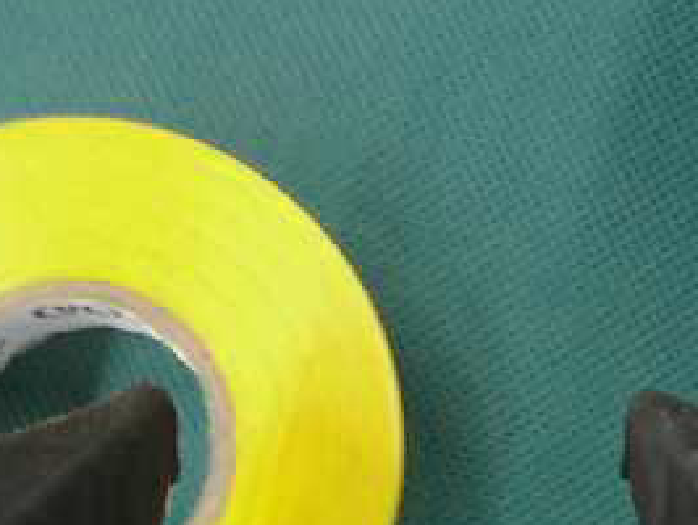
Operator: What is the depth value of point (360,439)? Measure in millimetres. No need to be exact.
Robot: about 186 millimetres
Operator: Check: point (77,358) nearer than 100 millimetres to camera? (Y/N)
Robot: N
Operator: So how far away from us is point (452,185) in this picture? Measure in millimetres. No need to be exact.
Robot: about 211 millimetres
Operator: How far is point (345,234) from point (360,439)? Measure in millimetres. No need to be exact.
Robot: about 33 millimetres
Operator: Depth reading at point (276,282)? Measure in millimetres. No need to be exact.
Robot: about 191 millimetres
